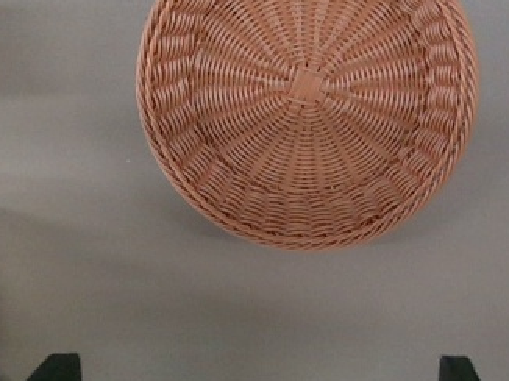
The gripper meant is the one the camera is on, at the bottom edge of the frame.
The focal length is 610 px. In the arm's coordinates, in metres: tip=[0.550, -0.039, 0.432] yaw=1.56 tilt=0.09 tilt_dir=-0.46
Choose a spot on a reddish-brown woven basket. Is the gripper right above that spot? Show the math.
Reddish-brown woven basket: pixel (308, 72)
Spot straight below the gripper: (311, 117)
Gap right in the image: about -0.002 m
Gap up in the image: about 0.042 m
Image right, in the arm's axes = (cos(yaw), sin(yaw)) = (cos(1.56), sin(1.56)) = (0.011, 1.000)
Image up, in the arm's axes = (-sin(yaw), cos(yaw)) = (-1.000, 0.011)
Move = gap right * image right + gap up * image up = -0.002 * (0.011, 1.000) + 0.042 * (-1.000, 0.011) = (-0.042, -0.002) m
Target = tip + move = (0.550, -0.039) + (-0.042, -0.002) = (0.508, -0.041) m
Length of the move = sqrt((-0.042)^2 + (-0.002)^2) = 0.042 m
Lined up (within 0.02 m)? 0.042 >= 0.02, so no
